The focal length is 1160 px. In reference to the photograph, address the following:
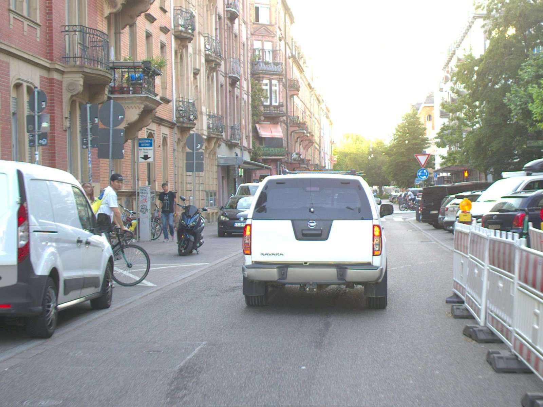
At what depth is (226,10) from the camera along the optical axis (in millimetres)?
58052

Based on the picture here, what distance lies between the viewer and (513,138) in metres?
57.7

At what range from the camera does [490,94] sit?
60880mm

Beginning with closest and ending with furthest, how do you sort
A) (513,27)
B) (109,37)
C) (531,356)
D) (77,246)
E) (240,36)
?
1. (531,356)
2. (77,246)
3. (109,37)
4. (513,27)
5. (240,36)

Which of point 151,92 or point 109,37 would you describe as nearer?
point 109,37

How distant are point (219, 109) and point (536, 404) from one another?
48.4 meters

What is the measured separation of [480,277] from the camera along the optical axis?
1374 centimetres

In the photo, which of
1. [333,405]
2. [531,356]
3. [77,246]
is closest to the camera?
[333,405]

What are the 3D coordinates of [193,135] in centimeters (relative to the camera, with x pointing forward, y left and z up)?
(4663, 311, 270)

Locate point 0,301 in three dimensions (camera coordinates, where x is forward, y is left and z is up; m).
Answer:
(11.13, 2.59, -0.93)

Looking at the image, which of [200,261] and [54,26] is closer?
[200,261]

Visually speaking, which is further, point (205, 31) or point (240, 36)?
point (240, 36)

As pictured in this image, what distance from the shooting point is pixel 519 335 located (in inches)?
395

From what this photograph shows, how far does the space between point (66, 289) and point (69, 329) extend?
65cm

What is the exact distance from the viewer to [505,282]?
11344mm

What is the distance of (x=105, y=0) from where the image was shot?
31.8 meters

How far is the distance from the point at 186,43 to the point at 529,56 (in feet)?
70.7

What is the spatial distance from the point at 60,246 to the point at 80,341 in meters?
1.01

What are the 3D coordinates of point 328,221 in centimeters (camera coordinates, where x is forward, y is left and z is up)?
(1407, -69, -22)

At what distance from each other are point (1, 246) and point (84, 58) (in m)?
18.8

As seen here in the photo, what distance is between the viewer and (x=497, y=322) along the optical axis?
11858 millimetres

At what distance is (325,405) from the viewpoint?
846 centimetres

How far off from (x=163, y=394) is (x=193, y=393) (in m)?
0.23
